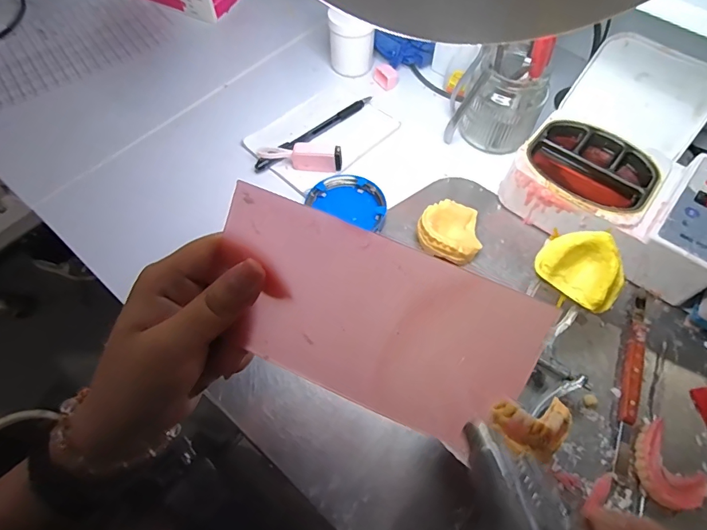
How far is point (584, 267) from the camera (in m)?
0.315
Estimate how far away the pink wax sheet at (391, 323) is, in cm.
18.8
